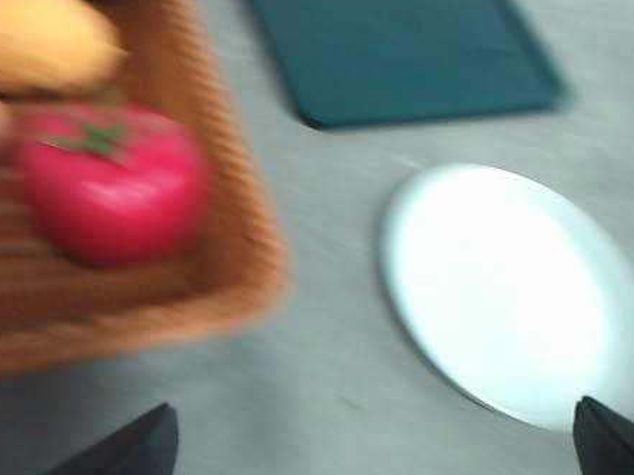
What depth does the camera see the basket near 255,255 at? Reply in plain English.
It's 32.1 cm away.
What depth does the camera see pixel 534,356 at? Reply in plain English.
It's 40.6 cm away.
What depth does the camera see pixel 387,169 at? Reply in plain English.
It's 45.8 cm away.
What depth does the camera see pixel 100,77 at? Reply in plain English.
It's 41.1 cm away.
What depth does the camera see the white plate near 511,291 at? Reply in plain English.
It's 42.8 cm away.
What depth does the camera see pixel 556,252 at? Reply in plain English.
It's 45.9 cm away.
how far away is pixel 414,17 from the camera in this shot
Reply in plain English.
The camera is 55.2 cm from pixel 414,17.
